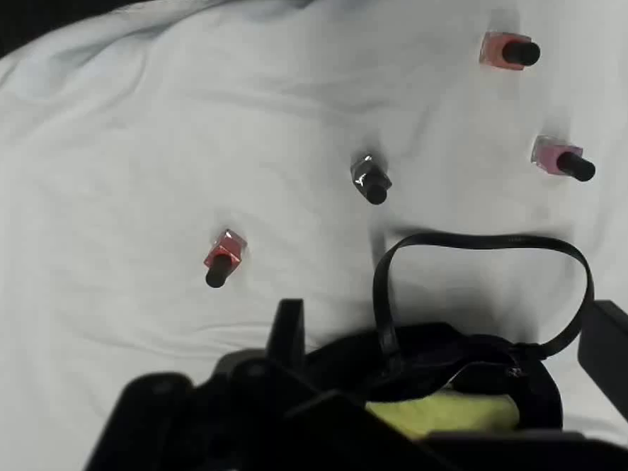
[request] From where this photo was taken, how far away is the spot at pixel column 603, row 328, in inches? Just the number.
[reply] 5.6
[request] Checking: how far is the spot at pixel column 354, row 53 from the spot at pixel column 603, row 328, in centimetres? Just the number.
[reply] 37.4
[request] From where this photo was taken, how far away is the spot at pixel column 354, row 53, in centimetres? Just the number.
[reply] 46.2
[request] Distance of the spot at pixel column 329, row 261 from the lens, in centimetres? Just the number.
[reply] 53.9
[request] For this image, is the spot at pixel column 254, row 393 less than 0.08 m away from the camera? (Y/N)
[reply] N
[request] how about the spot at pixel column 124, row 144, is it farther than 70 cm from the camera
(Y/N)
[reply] N
